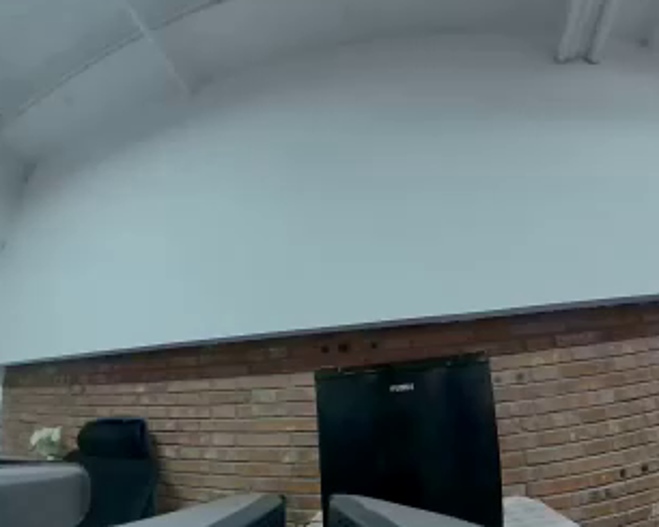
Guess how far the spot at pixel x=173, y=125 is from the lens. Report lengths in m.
1.903
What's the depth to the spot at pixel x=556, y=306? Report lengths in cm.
107.6
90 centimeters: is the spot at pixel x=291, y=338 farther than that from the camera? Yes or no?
yes
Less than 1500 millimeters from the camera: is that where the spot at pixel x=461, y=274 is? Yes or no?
yes
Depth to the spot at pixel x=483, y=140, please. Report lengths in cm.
140.6
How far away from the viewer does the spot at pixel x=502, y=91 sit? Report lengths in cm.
152.3
